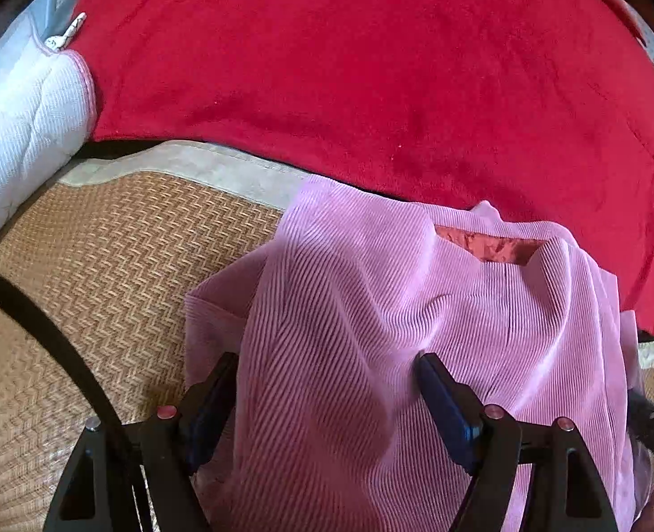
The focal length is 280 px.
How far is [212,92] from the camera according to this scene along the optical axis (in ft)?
0.613

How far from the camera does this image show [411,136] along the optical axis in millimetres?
200

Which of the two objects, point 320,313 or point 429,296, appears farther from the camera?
point 429,296

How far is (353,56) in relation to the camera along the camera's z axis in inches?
7.14

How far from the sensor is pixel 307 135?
7.64 inches

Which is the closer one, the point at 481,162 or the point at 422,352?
the point at 422,352

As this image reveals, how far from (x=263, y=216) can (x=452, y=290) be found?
0.096m

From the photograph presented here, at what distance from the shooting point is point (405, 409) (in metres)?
0.089

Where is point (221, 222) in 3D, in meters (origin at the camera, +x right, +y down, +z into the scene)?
(-0.050, -0.021, 0.122)

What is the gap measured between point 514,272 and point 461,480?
0.104 m

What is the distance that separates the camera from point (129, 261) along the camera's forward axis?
9.9cm

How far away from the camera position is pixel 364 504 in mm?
62

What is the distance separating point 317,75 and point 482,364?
228 millimetres

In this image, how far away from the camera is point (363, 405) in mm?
82

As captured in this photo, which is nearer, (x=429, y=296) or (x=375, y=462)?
(x=375, y=462)

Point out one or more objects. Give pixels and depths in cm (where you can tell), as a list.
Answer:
- red blanket (374, 79): 18.7 cm
- woven straw mat (105, 262): 9.5 cm
- pink ribbed garment (374, 315): 9.9 cm
- white quilted cushion (24, 127)

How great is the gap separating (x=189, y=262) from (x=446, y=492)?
13.8 cm

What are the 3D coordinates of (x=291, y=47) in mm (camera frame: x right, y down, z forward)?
(-30, -188, 179)
